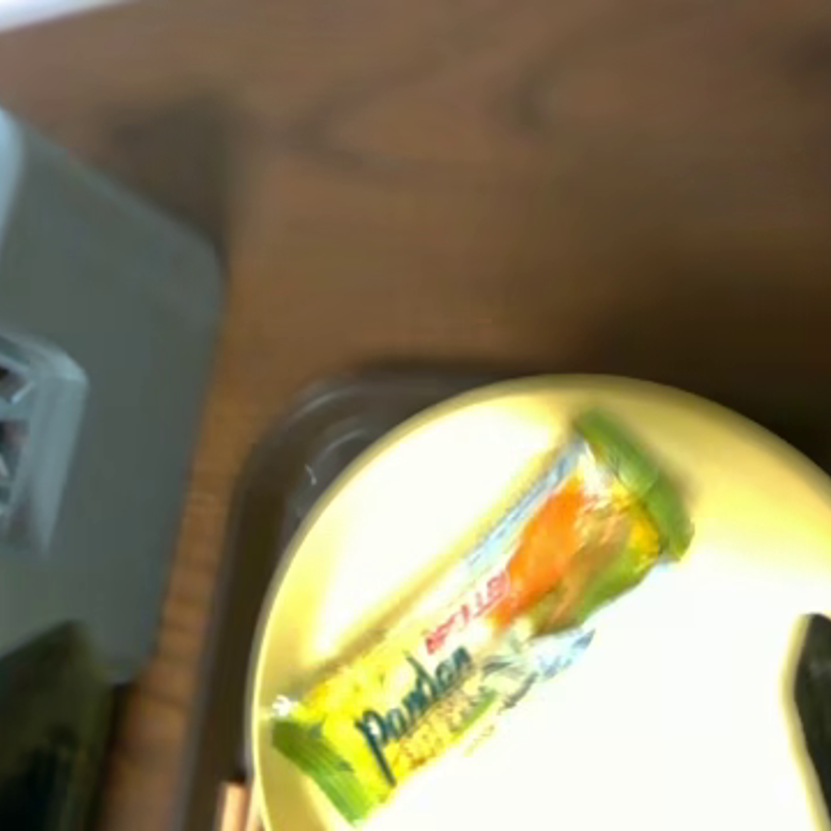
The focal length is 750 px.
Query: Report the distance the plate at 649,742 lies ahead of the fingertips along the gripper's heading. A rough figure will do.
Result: approx. 8 cm
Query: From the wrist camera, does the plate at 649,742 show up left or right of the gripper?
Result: right
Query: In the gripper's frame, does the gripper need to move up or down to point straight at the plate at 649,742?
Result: down
